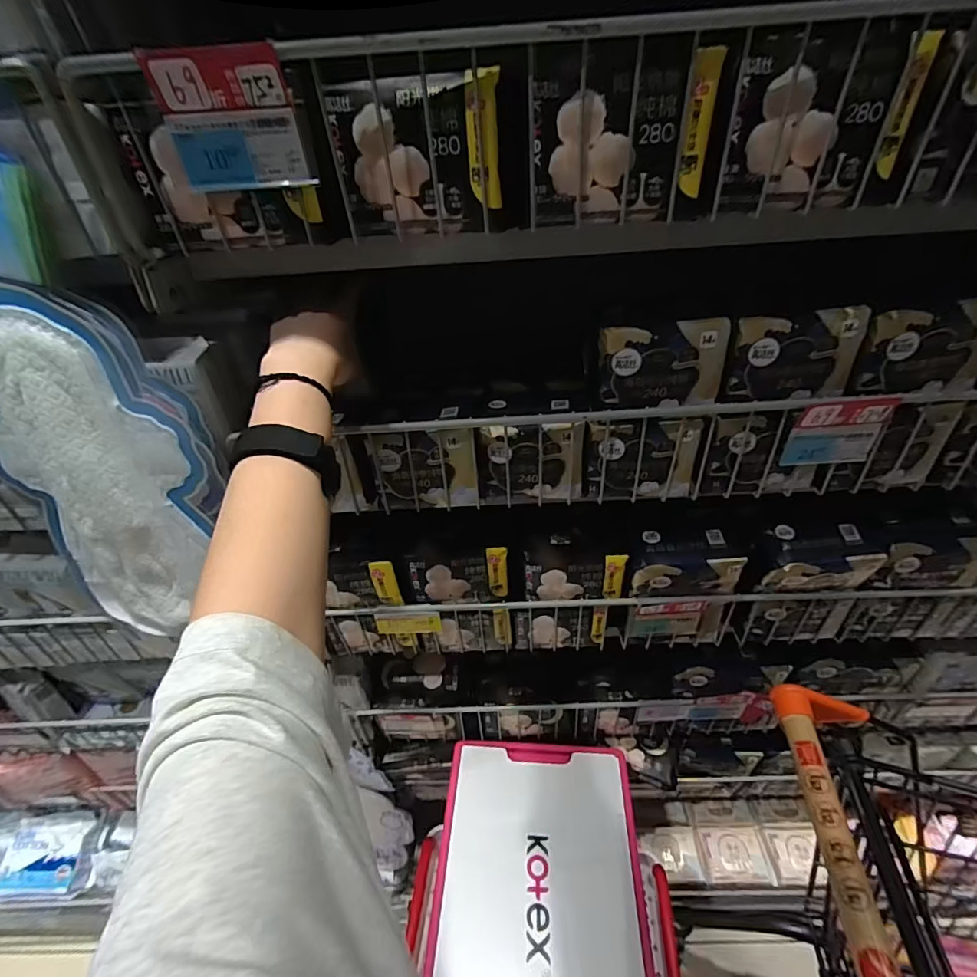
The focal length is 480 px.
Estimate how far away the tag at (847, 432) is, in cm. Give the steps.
Endpoints: (780, 466), (899, 399)
Actual size ≈ 12.4 cm
Apparent size = √((899 - 780)² + (466 - 399)²) = 137 px
Depth = focal length × actual size / apparent size = 480 × 12.4 / 137 = 43.4 cm
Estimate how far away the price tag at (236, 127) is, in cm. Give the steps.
Endpoints: (137, 52), (315, 180)
Actual size ≈ 13.5 cm
Apparent size = √((315 - 137)² + (180 - 52)²) = 219 px
Depth = focal length × actual size / apparent size = 480 × 13.5 / 219 = 29.6 cm
